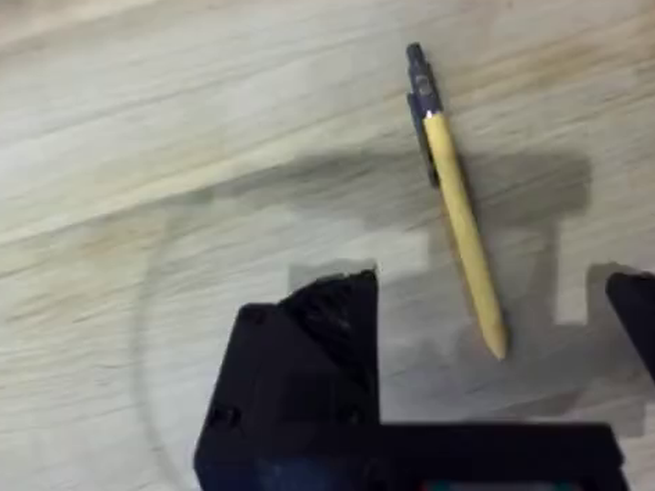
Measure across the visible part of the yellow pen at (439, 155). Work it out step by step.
Actual span ≈ 14.7 cm
Endpoints: (408, 46), (499, 358)
Span in pixels = √((499 − 408)² + (358 − 46)²) = 325 px
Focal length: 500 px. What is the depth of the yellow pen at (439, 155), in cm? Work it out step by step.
Depth = focal length × actual span / span in pixels = 500 × 14.7 / 325 = 22.6 cm
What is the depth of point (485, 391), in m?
0.234
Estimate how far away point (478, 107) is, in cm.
23.3
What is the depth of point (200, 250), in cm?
24.0
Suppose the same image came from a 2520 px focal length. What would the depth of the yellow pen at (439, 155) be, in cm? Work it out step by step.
Depth = focal length × actual span / span in pixels = 2520 × 14.7 / 325 = 114.0 cm
